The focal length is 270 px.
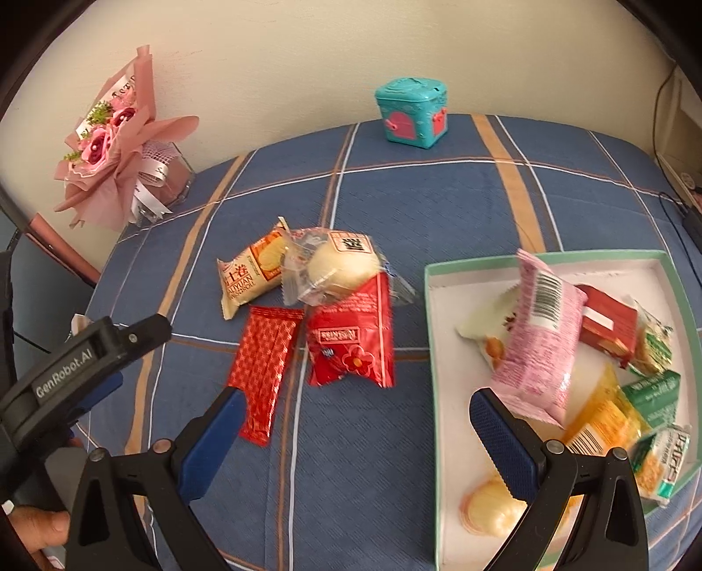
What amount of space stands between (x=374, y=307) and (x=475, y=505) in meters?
0.150

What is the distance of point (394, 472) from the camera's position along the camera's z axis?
0.533 ft

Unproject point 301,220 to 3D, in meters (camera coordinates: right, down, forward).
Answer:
(-0.061, -0.100, 0.289)

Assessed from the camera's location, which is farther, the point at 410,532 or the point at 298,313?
the point at 298,313

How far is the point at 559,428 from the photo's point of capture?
0.123 meters

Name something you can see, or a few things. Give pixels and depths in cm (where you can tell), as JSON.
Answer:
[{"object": "blurred pink packet", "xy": [539, 338], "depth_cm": 12.4}, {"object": "pink bouquet", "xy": [114, 145]}, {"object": "bun", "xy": [337, 263], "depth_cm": 18.1}, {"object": "red flower-print packet", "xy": [351, 338], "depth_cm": 16.9}, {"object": "Swiss roll packet", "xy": [252, 274], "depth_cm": 23.5}, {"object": "red patterned packet", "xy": [266, 364], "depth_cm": 21.3}]

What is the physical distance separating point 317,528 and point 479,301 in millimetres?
216

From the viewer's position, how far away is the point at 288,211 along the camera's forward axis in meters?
0.302

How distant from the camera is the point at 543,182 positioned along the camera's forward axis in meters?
0.231

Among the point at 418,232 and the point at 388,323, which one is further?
the point at 418,232

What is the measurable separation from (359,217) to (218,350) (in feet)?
0.647

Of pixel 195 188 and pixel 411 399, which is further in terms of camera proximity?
pixel 195 188

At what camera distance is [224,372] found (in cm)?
23.1

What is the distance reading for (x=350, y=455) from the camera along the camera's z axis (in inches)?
6.90

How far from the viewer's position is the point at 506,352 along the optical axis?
0.454ft

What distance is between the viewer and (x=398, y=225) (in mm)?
250

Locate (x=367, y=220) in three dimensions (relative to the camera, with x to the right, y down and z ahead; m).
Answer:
(0.013, -0.089, 0.263)

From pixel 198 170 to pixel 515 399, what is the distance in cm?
69.1
